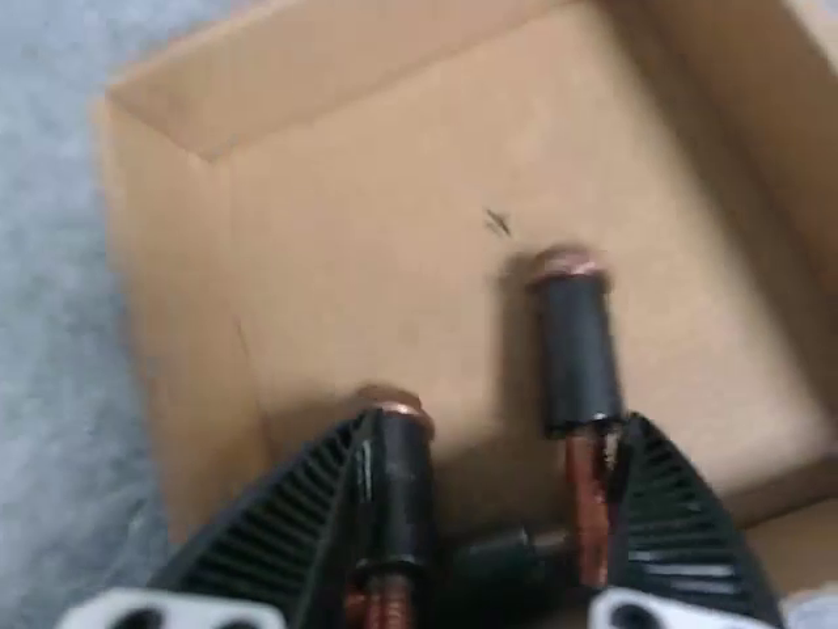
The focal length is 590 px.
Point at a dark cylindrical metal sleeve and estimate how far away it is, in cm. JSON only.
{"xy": [583, 396], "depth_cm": 13.2}
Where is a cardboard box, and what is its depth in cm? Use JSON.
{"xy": [309, 160], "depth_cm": 18.2}
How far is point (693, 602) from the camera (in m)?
0.077
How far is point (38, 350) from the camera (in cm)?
18.4
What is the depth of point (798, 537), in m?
0.122
